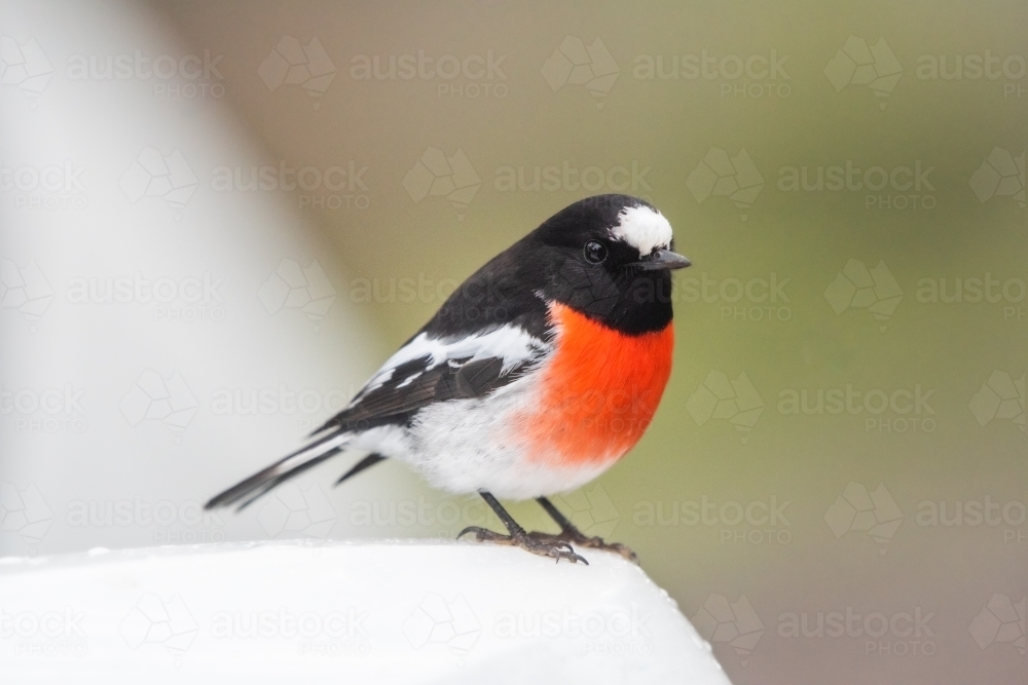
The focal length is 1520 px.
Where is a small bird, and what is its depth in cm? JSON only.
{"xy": [522, 372], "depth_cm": 32.7}
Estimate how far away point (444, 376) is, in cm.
33.6
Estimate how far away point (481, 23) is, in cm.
41.7
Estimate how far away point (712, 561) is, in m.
0.43
